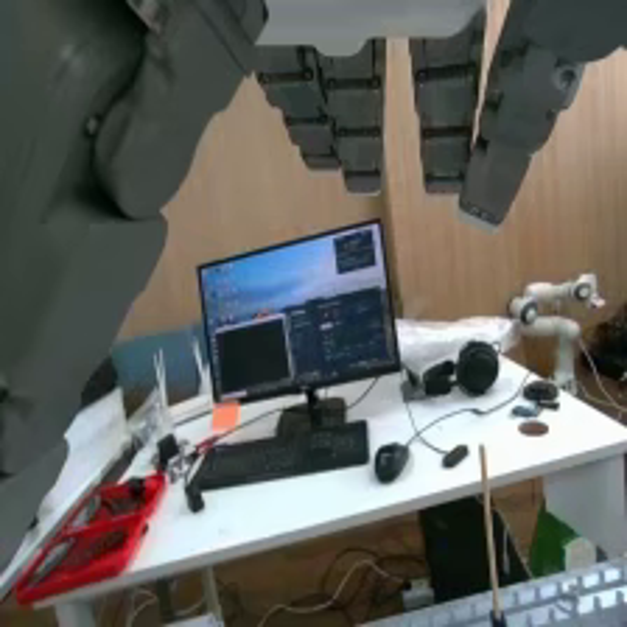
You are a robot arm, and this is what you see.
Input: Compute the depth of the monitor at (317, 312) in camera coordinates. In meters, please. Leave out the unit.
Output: 1.076
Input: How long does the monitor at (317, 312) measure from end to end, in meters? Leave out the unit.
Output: 0.532
